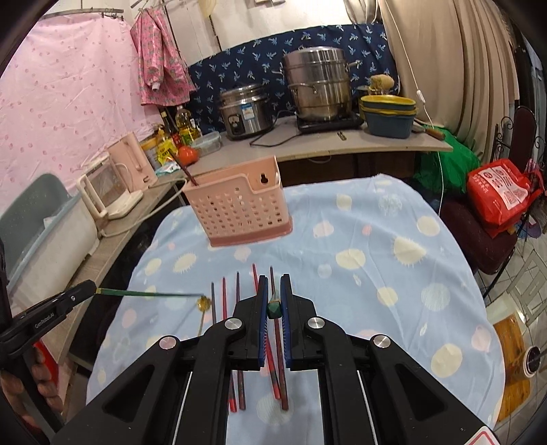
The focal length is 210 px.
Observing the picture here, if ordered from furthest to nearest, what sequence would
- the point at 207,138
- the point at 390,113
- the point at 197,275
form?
1. the point at 207,138
2. the point at 390,113
3. the point at 197,275

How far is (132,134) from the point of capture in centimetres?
58.1

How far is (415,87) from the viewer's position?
2.321ft

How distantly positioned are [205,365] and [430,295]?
320 millimetres

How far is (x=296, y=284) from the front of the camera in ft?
1.102

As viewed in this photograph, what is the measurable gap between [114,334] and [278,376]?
1.184 feet

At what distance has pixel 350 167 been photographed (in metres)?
0.802

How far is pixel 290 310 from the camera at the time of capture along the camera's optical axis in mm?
84

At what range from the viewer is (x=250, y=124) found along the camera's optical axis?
0.912 m

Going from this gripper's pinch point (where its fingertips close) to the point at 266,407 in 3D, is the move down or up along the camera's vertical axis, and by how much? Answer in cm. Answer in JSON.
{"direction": "down", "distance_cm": 18.5}

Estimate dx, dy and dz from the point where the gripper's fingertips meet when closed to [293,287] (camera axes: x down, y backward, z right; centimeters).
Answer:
(5.6, -20.5, 2.9)

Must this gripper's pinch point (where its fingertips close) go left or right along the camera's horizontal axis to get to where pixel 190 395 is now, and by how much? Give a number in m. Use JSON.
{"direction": "left", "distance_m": 0.022}

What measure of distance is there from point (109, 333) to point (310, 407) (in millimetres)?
427

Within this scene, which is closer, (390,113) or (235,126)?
(390,113)

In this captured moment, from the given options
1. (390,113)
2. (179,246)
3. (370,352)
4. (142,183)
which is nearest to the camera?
(370,352)

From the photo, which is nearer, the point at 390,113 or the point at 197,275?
the point at 197,275

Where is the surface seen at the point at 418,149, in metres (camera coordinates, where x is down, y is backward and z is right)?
(-0.285, -0.581, 0.504)

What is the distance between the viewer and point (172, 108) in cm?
108.8

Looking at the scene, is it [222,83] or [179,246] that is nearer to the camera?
[179,246]

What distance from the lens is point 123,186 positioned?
0.629 meters

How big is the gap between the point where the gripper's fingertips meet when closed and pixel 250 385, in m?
0.196

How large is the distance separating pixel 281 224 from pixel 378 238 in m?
0.190

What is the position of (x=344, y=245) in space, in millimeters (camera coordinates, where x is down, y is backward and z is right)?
(27, -371, 125)

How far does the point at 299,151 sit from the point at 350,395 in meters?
0.733

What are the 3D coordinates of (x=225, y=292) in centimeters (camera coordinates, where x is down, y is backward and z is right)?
(11.0, -35.6, -8.7)

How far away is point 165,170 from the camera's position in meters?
0.808

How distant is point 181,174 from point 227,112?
0.385 metres
